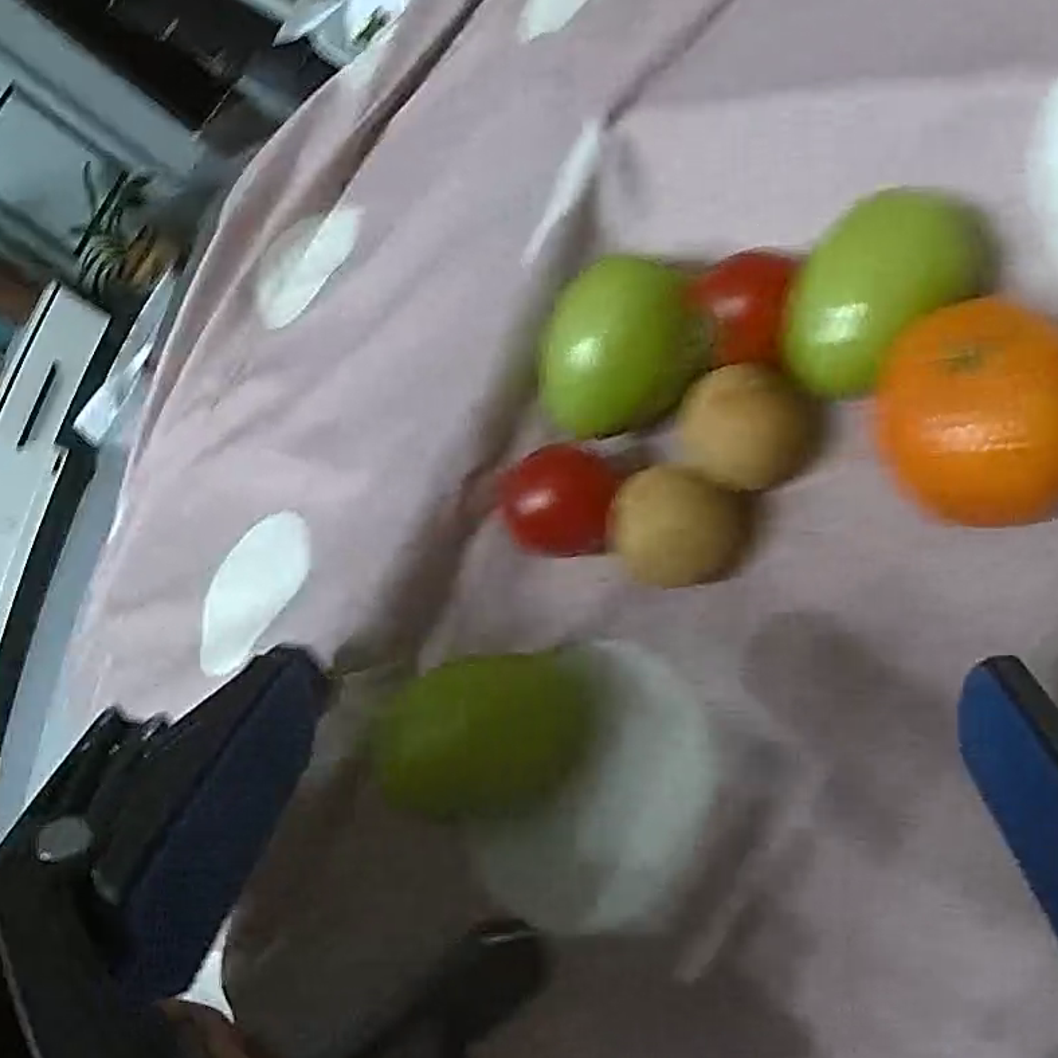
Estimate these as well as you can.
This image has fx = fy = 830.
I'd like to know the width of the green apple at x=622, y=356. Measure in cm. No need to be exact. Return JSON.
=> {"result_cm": 4}
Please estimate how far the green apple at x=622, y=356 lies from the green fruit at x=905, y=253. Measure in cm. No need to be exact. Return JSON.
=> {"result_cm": 7}
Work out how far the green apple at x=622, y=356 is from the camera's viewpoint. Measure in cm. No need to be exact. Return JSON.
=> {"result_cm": 19}
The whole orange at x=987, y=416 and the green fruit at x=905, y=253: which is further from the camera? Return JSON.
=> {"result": "green fruit"}
